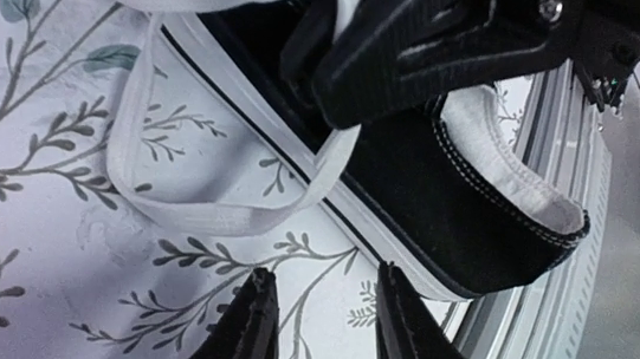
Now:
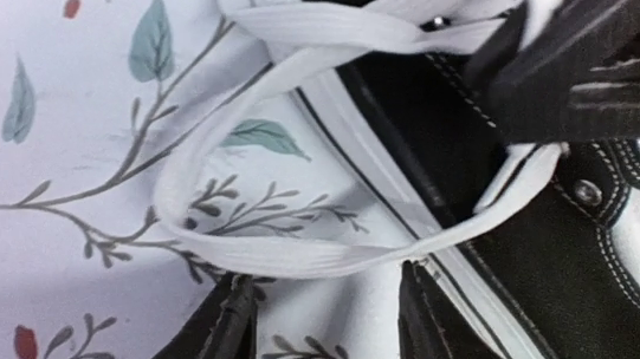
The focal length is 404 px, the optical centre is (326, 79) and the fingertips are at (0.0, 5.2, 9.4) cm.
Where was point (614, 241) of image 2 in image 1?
[450, 134]
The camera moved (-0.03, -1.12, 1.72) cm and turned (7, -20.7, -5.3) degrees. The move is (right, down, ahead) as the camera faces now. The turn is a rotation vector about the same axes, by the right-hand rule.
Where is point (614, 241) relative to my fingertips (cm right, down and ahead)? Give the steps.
In image 1: (450, 134)
Lens distortion: too large to triangulate
Depth by eye ≈ 9.7 cm
Right of the camera ≈ 8.9 cm
Down from the camera ≈ 5.0 cm
From the fingertips = (right, down, depth) - fingertips = (8.9, 5.0, 9.7) - (0.0, 5.2, 9.4) = (8.9, -0.2, 0.3) cm
If I closed now, would that point be between the fingertips? no
